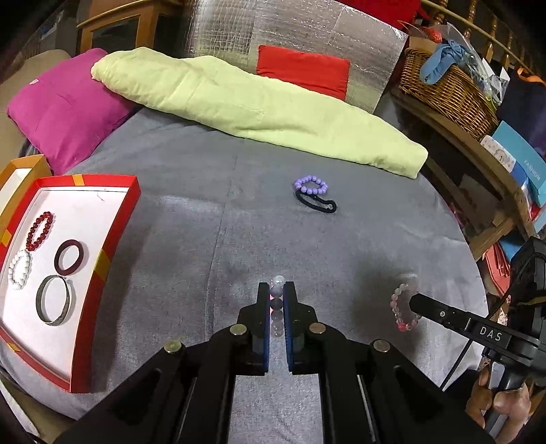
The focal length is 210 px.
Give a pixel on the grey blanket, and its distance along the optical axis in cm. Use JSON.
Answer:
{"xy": [212, 239], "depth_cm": 23.6}

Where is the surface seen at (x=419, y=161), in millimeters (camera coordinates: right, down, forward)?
(412, -204, 458)

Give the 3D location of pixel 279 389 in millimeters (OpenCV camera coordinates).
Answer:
(7, 141, 153)

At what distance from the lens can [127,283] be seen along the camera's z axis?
174mm

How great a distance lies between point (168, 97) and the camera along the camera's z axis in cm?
31.7

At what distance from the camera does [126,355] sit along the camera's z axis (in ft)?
0.435

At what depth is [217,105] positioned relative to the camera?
34.6 cm

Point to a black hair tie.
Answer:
(317, 203)

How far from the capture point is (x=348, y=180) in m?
0.390

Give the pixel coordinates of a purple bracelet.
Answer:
(310, 184)

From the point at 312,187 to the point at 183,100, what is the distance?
12.11 inches

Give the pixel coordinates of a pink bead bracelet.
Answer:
[403,307]

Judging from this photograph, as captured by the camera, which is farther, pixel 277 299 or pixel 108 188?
pixel 108 188

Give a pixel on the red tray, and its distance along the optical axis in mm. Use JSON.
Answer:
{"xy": [113, 239], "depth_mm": 181}

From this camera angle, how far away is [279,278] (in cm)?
12.4

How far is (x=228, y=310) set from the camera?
0.187 m

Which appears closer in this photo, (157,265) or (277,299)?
(277,299)

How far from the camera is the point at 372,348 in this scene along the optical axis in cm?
6.4

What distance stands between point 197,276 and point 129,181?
0.162 m

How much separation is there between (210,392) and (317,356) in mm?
41

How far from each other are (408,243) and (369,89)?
0.858 metres
